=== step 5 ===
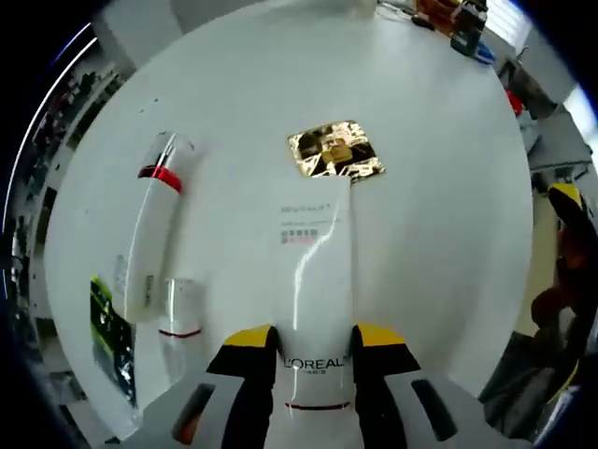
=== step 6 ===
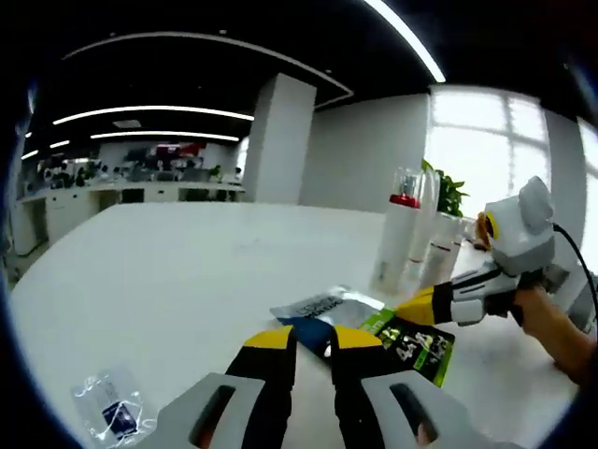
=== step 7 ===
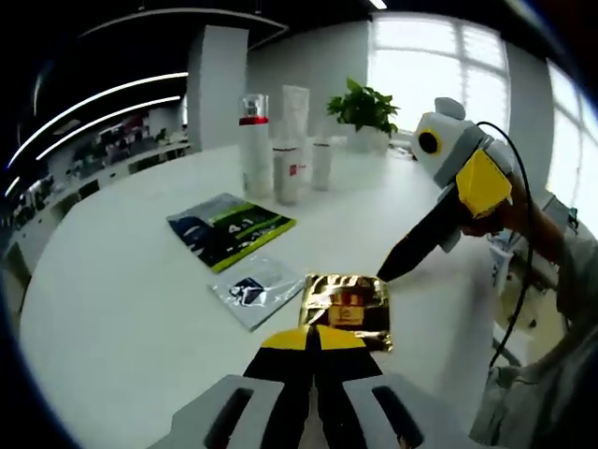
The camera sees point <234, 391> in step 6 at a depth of 4.9 centimetres.
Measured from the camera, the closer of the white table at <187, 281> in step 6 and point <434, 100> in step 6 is the white table at <187, 281> in step 6.
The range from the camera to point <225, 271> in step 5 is 13.7 centimetres.
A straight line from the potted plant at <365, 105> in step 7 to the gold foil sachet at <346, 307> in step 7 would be 92.6 centimetres long.
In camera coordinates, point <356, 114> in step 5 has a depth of 16.1 centimetres.
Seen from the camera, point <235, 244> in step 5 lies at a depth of 14.0 centimetres.
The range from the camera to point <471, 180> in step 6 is 158.5 centimetres.
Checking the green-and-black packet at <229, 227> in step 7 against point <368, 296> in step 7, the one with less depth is point <368, 296> in step 7.
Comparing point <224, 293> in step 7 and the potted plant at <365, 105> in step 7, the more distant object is the potted plant at <365, 105> in step 7.
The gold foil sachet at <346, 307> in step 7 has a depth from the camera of 13.8 centimetres.
